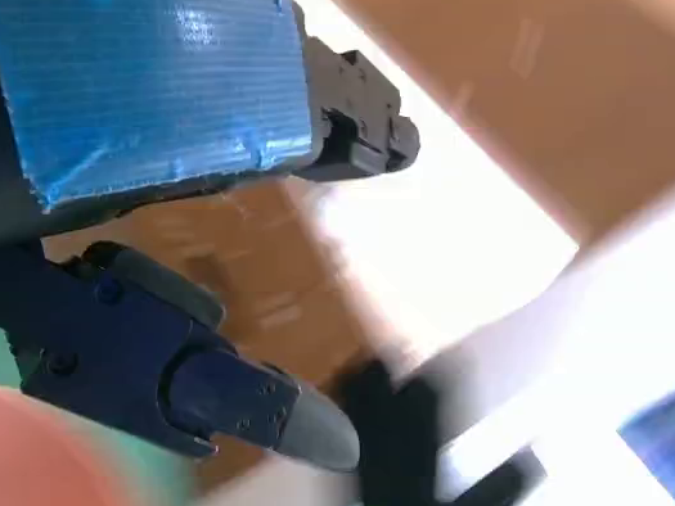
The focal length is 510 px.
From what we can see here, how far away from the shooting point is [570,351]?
3.028 ft

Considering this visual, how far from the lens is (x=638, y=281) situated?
2.972ft

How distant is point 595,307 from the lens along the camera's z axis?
913 mm

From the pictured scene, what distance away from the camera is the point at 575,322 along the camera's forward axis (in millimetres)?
917

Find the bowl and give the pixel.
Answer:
(9, 470)

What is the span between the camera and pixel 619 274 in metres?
0.912

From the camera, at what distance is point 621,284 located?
910 mm
